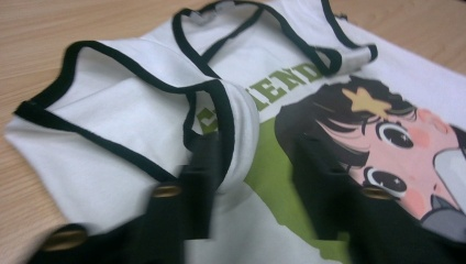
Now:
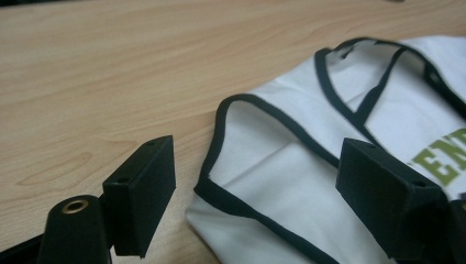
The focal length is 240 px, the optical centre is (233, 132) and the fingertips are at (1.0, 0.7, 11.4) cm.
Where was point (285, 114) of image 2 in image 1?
[121, 54]
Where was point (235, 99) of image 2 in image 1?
[80, 46]
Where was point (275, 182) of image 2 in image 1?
[105, 106]
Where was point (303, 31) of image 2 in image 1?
[182, 3]
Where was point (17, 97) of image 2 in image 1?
out of view
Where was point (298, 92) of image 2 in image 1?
[148, 42]
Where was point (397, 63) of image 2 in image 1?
[258, 21]
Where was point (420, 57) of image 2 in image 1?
[272, 12]
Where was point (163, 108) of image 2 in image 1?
[18, 66]
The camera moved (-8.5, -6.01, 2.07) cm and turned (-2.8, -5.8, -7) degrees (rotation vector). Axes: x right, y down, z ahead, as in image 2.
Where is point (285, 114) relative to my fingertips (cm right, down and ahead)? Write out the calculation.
In image 1: (121, 54)
Lens distortion: small
With the camera's turn undone = (121, 54) rotated by (2.8, 5.8, 7) degrees = (158, 33)
Parallax in x = 158 - 285 = -127 px
Pixels from centre = 158 - 233 = -75 px
Depth = (focal length * move right - pixels from centre * move ahead) / parallax = (240 * (-8.5) - (-75) * 2.07) / (-127) = (-2040 - (-155.25)) / (-127) = -1884.75 / (-127) = 14.8 cm
Right of the camera = (x - centre x) * depth / focal length = (285 - 233) * 14.8 / 240 = 3.2 cm
Down from the camera = (y - centre y) * depth / focal length = (114 - 132) * 14.8 / 240 = -1.1 cm
Offset = (right, down, depth) - fingertips = (3.2, -1.1, 14.8) - (1.0, 0.7, 11.4) = (2.2, -1.8, 3.4) cm
Between the fingers? no
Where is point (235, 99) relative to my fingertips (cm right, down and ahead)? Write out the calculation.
In image 1: (80, 46)
Lens distortion: small
With the camera's turn undone = (80, 46) rotated by (2.8, 5.8, 7) degrees = (121, 22)
Parallax in x = 121 - 235 = -114 px
Pixels from centre = 121 - 233 = -112 px
Depth = (focal length * move right - pixels from centre * move ahead) / parallax = (240 * (-8.5) - (-112) * 2.07) / (-114) = (-2040 - (-231.84)) / (-114) = -1808.16 / (-114) = 15.9 cm
Right of the camera = (x - centre x) * depth / focal length = (235 - 233) * 15.9 / 240 = 0.1 cm
Down from the camera = (y - centre y) * depth / focal length = (99 - 132) * 15.9 / 240 = -2.2 cm
Offset = (right, down, depth) - fingertips = (0.1, -2.2, 15.9) - (1.0, 0.7, 11.4) = (-0.9, -2.9, 4.5) cm
Between the fingers? no
